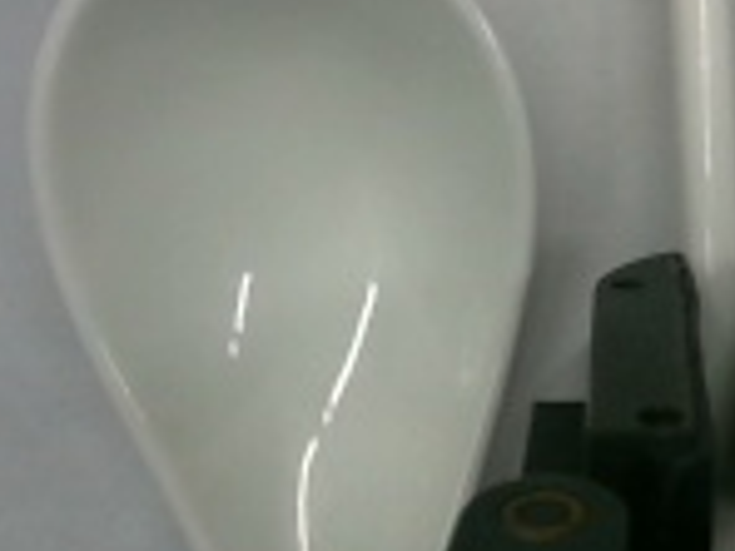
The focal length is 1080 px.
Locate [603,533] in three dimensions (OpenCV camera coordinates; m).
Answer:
(0.014, 0.015, 0.062)

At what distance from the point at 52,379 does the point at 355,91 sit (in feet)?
0.14

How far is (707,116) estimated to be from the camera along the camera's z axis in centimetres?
11.1

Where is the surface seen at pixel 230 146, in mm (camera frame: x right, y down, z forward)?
(-12, -12, 110)

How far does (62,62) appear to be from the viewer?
0.374ft

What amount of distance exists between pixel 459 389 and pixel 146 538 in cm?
3.6

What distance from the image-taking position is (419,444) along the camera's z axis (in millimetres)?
111

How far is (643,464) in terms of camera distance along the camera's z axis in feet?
0.23

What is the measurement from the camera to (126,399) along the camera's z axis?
0.382ft

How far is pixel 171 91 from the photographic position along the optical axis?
10.4 centimetres

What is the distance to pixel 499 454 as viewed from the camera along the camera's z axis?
10.2 centimetres

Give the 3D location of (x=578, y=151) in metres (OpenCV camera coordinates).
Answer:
(0.023, -0.013, 0.114)

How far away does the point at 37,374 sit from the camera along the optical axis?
0.392 feet

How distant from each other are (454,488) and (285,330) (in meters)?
0.03

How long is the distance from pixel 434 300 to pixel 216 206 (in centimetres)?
2.4

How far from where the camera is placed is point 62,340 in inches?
4.69
